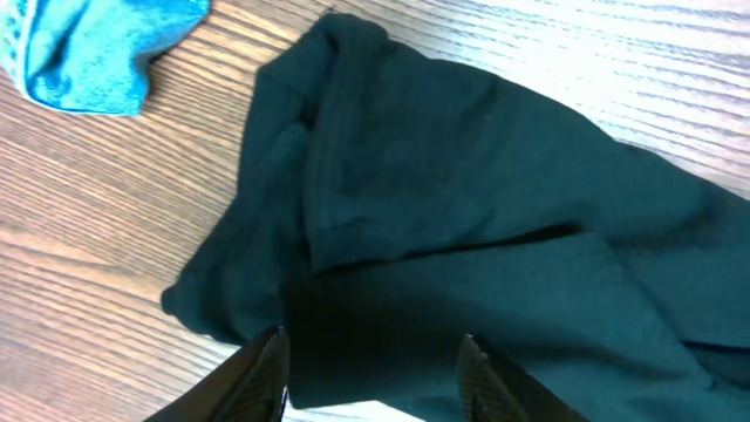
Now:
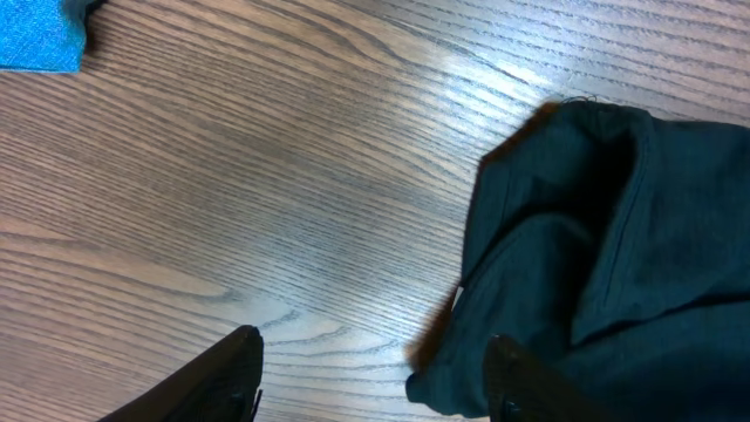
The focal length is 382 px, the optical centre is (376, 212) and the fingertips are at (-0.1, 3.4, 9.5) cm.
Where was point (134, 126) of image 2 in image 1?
[180, 163]
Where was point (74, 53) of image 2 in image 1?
[137, 100]
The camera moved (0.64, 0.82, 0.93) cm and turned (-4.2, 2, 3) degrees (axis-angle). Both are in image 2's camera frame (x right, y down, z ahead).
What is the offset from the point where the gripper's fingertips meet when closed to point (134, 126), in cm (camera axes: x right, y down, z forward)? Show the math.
Same point in image 1: (180, 163)
Lens distortion: small
With the camera's turn undone = (180, 163) rotated by (4.2, -2, -3) degrees = (157, 144)
Parallax in x = 157 − 134 = 23 px
Pixels from centre = 157 − 376 = -219 px
Depth = (focal length × move right − pixels from centre × move ahead) ÷ parallax = (382 × 0.64 − (-219) × 0.93) ÷ 23 = (244.48 − (-203.67)) ÷ 23 = 448.15 ÷ 23 = 19.5 cm
Right of the camera = (x − centre x) × depth ÷ focal length = (134 − 376) × 19.5 ÷ 382 = -12.4 cm
Down from the camera = (y − centre y) × depth ÷ focal length = (126 − 212) × 19.5 ÷ 382 = -4.4 cm
From the fingertips = (right, down, depth) − fingertips = (-12.4, -4.4, 19.5) − (-0.1, 3.4, 9.5) = (-12.3, -7.8, 10.0) cm
Between the fingers? no
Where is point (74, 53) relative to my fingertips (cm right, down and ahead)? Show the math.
Same point in image 1: (137, 100)
Lens distortion: small
With the camera's turn undone = (137, 100) rotated by (4.2, -2, -3) degrees = (105, 80)
Parallax in x = 105 − 74 = 31 px
Pixels from centre = 105 − 376 = -271 px
Depth = (focal length × move right − pixels from centre × move ahead) ÷ parallax = (382 × 0.64 − (-271) × 0.93) ÷ 31 = (244.48 − (-252.03)) ÷ 31 = 496.51 ÷ 31 = 16.0 cm
Right of the camera ≈ -12.8 cm
Down from the camera ≈ -6.7 cm
From the fingertips = (right, down, depth) − fingertips = (-12.8, -6.7, 16.0) − (-0.1, 3.4, 9.5) = (-12.7, -10.1, 6.5) cm
Between the fingers? no
